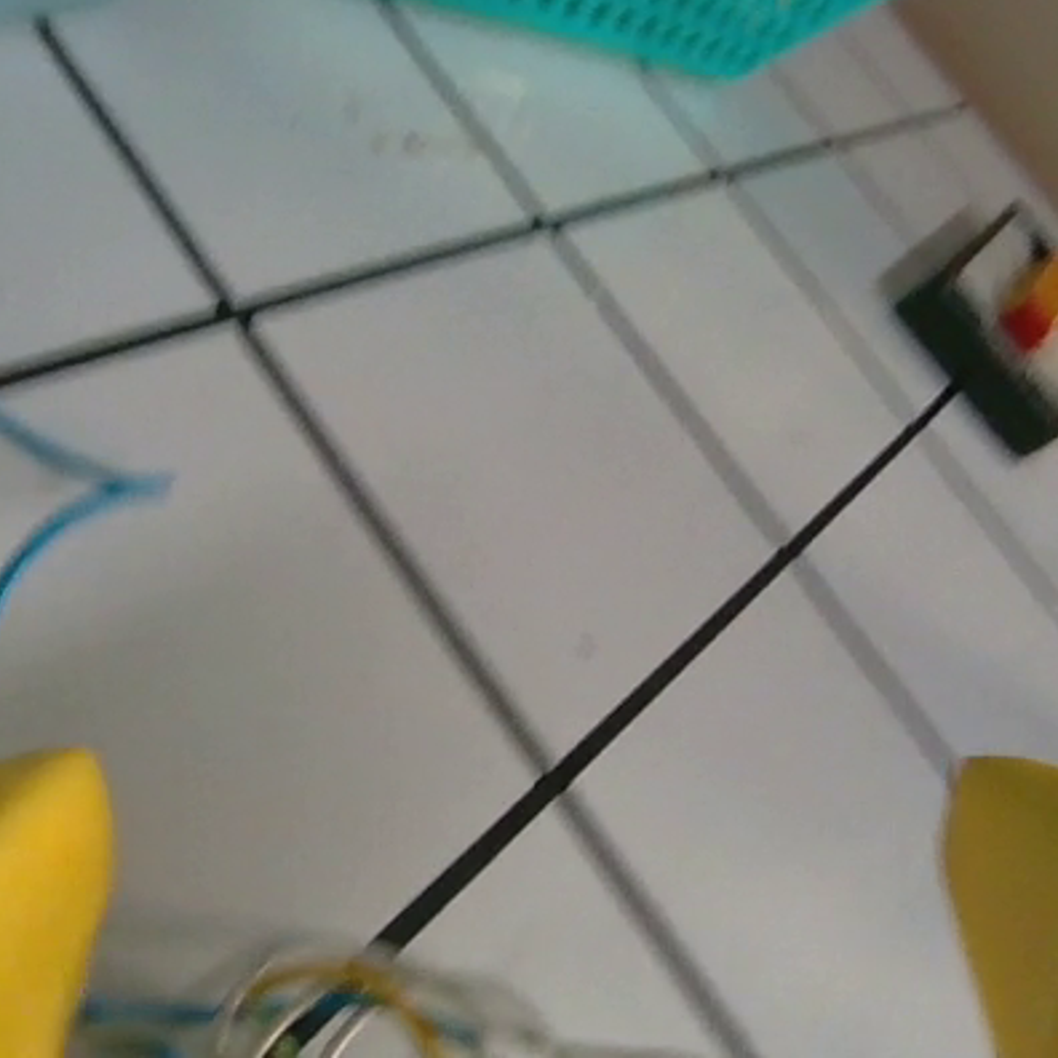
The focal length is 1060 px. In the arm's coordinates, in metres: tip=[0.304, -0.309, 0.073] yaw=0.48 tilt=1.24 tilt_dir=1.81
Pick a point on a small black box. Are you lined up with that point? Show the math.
Small black box: pixel (1021, 324)
Spot straight below the gripper: (229, 961)
Offset right in the image ≈ 0.237 m
Offset up in the image ≈ 0.228 m
Image right, in the arm's axes = (cos(yaw), sin(yaw)) = (cos(0.48), sin(0.48)) = (0.887, 0.462)
Image up, in the arm's axes = (-sin(yaw), cos(yaw)) = (-0.462, 0.887)
Move = offset right * image right + offset up * image up = 0.237 * (0.887, 0.462) + 0.228 * (-0.462, 0.887) = (0.105, 0.312) m
New position = tip + move = (0.304, -0.309) + (0.105, 0.312) = (0.409, 0.003) m
Distance to move = sqrt(0.105^2 + 0.312^2) = 0.329 m
Lined up (within 0.02 m)? 0.329 >= 0.02, so no
